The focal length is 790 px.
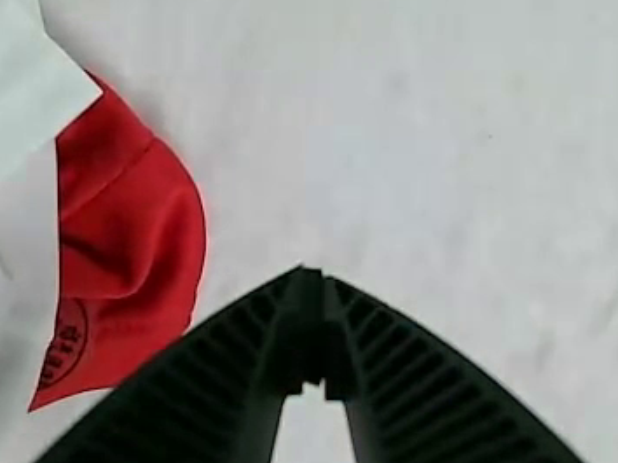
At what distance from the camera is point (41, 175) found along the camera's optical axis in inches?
7.32

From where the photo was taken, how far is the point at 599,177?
0.21 meters

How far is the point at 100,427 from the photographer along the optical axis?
0.316ft

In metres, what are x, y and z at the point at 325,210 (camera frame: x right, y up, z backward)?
(0.004, 0.006, -0.213)

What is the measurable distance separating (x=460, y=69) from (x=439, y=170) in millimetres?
27

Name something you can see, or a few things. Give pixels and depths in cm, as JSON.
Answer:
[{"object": "red shirt", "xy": [126, 252], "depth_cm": 19.8}]

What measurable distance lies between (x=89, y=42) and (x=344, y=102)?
66mm

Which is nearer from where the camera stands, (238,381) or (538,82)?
(238,381)

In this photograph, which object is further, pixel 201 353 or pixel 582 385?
pixel 582 385

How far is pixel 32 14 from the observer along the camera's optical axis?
0.607 feet

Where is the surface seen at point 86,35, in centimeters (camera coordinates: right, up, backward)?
(-5.6, 4.9, -19.9)

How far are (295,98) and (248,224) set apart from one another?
37 mm

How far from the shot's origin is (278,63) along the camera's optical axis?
7.91 inches

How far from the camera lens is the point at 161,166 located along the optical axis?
194 millimetres

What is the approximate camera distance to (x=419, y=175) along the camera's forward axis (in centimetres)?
20.9

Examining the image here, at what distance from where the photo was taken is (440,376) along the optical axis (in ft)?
0.34

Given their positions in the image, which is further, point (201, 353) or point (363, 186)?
point (363, 186)

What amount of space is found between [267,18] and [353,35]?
22 millimetres
